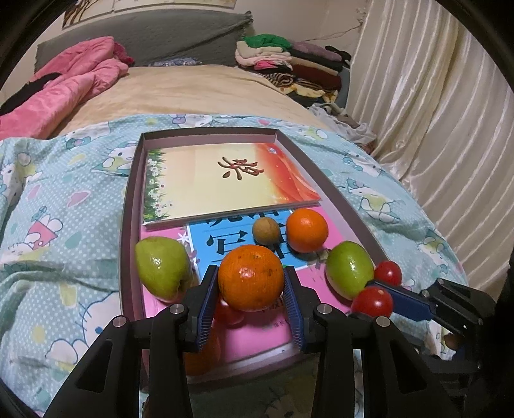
If the camera image were flipped horizontally, on which side of the small red tomato @ (373, 301) would the orange @ (250, 273) appear, right or left? right
From the viewpoint of someone facing the lens, which side is the orange @ (250, 273) on when compared to the small red tomato @ (373, 301), left or right? right
